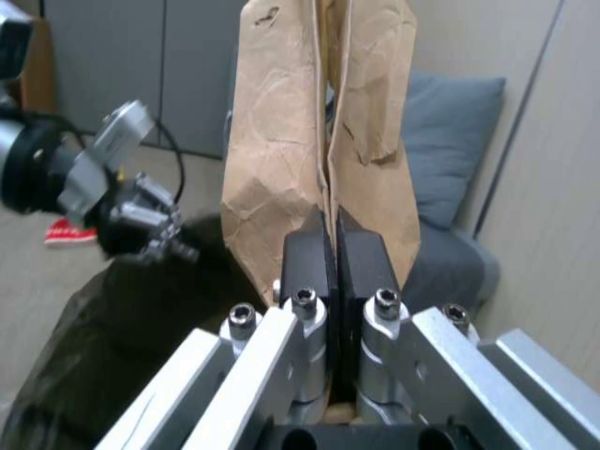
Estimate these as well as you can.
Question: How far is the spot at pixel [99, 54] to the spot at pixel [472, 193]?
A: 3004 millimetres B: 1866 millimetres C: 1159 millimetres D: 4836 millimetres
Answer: B

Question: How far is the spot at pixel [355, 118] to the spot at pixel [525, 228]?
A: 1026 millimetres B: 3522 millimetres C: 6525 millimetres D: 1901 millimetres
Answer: A

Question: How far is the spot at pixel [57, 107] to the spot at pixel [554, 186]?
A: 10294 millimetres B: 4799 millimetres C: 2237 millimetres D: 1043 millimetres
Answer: C

